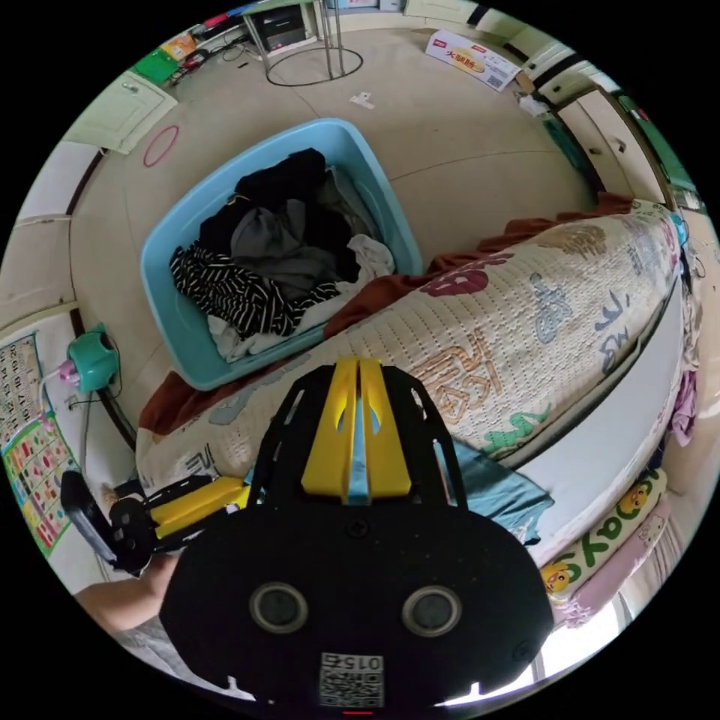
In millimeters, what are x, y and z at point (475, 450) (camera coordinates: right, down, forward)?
(129, 94, 204)

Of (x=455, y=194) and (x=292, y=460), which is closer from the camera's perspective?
(x=292, y=460)

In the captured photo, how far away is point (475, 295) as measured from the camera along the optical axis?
18.5 centimetres

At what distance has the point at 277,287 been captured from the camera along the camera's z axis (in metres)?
0.413

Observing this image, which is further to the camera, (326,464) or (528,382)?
(528,382)

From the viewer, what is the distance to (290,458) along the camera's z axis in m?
0.067

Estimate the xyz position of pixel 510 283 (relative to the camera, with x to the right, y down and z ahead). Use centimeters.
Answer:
(15.6, -8.5, 17.7)

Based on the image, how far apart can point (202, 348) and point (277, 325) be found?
0.764 ft

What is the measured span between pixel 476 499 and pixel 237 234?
2.046 ft

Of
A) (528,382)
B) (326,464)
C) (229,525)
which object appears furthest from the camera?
(528,382)

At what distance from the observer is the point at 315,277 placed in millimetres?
430

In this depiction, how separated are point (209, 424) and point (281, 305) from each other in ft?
0.909

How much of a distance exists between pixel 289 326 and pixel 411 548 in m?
0.431

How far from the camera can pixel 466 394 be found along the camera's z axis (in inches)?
7.40

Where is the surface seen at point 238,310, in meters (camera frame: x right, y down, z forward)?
(-0.277, -0.126, 0.424)

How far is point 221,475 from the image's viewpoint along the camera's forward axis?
0.218 m

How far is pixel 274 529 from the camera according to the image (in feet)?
0.140

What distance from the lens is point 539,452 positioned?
191 millimetres

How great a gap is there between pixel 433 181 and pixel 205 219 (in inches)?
26.01

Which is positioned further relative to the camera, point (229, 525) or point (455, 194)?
point (455, 194)

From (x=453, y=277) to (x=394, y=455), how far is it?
0.712ft

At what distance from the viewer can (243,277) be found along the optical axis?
0.405 m

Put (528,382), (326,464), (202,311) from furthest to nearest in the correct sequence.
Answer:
(202,311) > (528,382) > (326,464)
